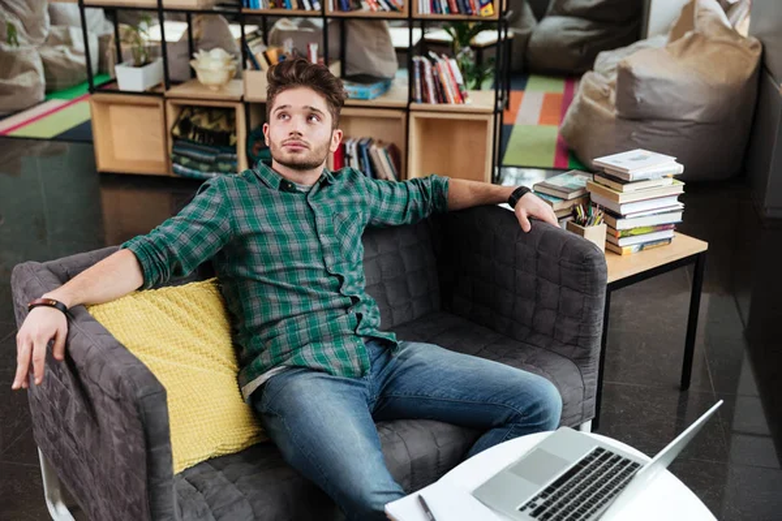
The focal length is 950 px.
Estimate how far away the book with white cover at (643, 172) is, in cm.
284.2
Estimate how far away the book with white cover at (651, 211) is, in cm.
287.3
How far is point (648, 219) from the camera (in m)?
2.850
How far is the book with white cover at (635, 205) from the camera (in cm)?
285.4
